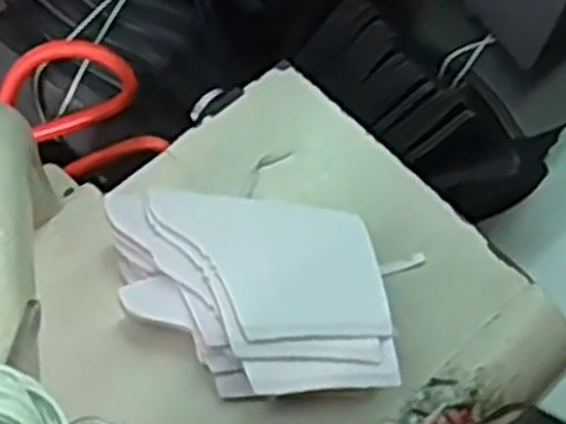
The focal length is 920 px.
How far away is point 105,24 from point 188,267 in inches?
8.00

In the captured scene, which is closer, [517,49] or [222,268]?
[222,268]

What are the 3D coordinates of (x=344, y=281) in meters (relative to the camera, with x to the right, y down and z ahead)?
(0.028, 0.032, 0.426)

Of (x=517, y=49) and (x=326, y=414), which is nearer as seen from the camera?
(x=326, y=414)

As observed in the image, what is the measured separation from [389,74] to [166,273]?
0.620 ft

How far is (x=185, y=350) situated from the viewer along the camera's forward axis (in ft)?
1.41

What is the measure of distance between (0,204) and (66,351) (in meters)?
0.11

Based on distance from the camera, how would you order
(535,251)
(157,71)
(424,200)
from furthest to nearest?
(535,251) → (157,71) → (424,200)

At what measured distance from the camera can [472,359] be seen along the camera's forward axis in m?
0.45

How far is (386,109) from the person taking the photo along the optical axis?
533 millimetres

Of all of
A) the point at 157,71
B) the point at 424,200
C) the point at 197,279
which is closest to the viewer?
the point at 197,279

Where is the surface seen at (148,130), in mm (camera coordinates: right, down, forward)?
(-79, -48, 531)

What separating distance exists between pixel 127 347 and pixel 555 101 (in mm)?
304

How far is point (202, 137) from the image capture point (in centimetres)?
48.7

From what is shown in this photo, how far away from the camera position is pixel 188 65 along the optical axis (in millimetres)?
545

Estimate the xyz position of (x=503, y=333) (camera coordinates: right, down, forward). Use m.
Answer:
(0.105, 0.059, 0.460)

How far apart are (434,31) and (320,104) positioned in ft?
0.45

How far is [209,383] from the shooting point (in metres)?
0.42

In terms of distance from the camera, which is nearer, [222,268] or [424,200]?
[222,268]

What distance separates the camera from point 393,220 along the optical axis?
477mm

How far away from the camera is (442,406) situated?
439mm

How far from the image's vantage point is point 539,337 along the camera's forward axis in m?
0.47

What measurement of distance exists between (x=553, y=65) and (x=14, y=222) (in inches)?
14.76
